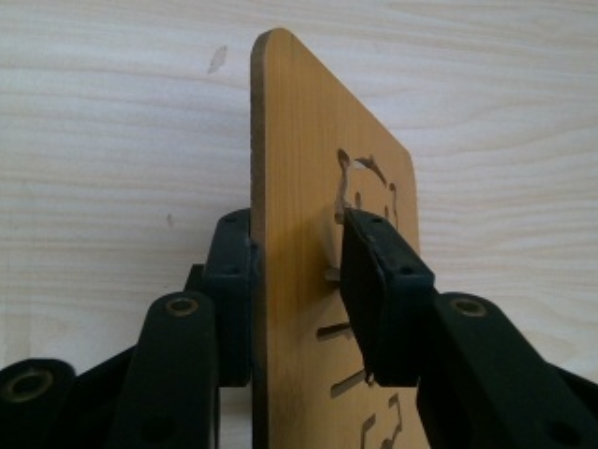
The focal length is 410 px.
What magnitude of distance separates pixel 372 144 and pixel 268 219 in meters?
0.10

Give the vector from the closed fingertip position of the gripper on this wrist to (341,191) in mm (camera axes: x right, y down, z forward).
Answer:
(13, -18, 13)

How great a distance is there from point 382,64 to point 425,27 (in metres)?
0.04

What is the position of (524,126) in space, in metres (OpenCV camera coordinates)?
(0.124, -0.054, 0.235)

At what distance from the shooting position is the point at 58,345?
6.20 inches

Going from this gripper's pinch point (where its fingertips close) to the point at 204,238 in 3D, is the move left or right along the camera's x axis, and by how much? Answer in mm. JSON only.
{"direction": "left", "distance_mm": 42}

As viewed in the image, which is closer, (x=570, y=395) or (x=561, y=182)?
(x=570, y=395)

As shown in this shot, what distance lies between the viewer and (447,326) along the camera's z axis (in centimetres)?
7.0

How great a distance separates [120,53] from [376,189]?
0.429ft

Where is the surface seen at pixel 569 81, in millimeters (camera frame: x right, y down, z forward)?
(156, -83, 248)

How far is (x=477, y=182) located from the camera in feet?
0.73

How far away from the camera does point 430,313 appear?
0.08 metres

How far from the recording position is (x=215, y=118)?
0.19 m

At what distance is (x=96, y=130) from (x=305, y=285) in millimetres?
133

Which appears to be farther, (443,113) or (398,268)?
(443,113)

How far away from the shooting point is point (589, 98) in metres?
0.25

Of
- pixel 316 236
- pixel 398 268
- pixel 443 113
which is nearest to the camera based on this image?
pixel 398 268

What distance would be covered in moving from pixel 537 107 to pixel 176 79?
19.9 cm

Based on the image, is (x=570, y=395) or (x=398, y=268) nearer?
(x=570, y=395)

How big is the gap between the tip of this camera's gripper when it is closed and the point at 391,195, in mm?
82

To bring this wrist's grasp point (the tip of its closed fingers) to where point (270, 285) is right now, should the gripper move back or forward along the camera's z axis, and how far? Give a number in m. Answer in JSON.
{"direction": "back", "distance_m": 0.032}

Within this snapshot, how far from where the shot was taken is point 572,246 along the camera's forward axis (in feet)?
0.76

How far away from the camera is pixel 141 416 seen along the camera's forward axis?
4.9 cm

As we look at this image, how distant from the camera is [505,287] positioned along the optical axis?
21.8cm

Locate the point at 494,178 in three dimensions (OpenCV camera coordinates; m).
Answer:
(0.103, -0.024, 0.225)

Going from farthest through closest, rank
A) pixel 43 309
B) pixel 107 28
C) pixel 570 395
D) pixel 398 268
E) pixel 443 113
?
pixel 443 113 > pixel 107 28 > pixel 43 309 > pixel 398 268 > pixel 570 395

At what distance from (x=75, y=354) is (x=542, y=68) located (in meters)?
0.28
